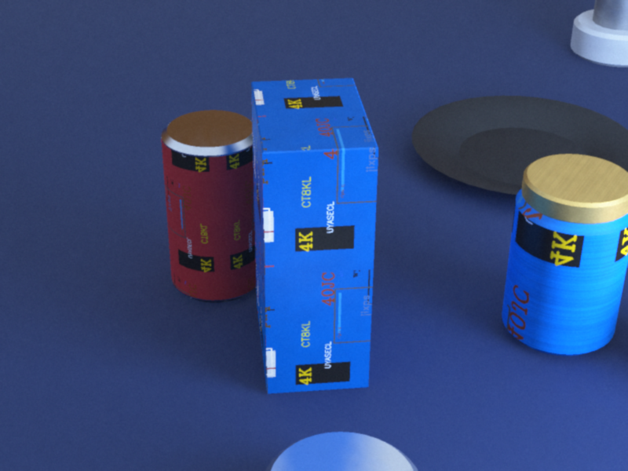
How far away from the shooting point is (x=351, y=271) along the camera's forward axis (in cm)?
63.0

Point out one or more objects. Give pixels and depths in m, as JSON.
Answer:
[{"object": "jar", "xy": [567, 254], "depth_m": 0.661}, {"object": "can", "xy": [210, 204], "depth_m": 0.712}]

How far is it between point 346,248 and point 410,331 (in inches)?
5.15

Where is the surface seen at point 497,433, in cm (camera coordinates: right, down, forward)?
(11.0, 11.9, 64.2)

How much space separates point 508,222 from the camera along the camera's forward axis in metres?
0.856

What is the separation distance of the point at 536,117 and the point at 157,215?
14.76 inches

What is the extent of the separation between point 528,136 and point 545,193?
33.5 centimetres

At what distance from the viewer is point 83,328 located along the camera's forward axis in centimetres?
73.0

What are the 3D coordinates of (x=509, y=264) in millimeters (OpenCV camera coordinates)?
(129, 19, 706)

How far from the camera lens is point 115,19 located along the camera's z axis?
1.251 meters

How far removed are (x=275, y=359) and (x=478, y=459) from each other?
0.445 ft

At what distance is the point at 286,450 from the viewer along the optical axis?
0.577 m

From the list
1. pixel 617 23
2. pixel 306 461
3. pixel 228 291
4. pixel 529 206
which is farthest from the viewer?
pixel 617 23

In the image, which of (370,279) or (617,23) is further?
(617,23)

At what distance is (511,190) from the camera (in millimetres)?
870

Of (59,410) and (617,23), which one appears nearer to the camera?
(59,410)

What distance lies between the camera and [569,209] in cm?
64.9

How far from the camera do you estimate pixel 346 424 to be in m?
0.648
